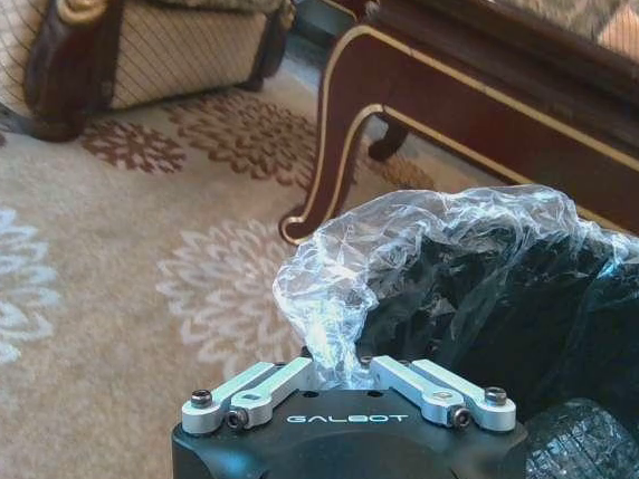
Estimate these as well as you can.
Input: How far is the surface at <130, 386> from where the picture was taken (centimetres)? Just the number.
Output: 50.6
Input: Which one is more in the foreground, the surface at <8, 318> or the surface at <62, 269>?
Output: surface at <8, 318>
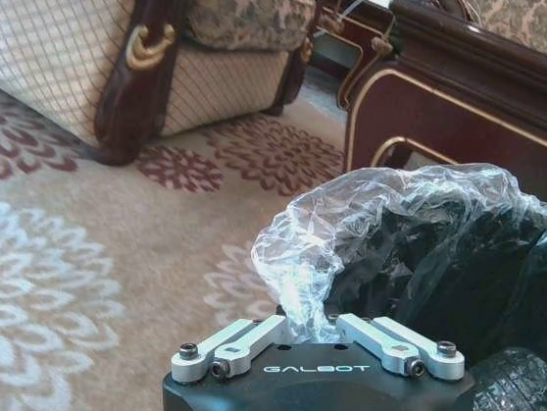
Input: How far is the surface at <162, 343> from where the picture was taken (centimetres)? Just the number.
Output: 54.8
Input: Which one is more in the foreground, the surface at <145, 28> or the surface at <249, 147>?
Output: surface at <145, 28>
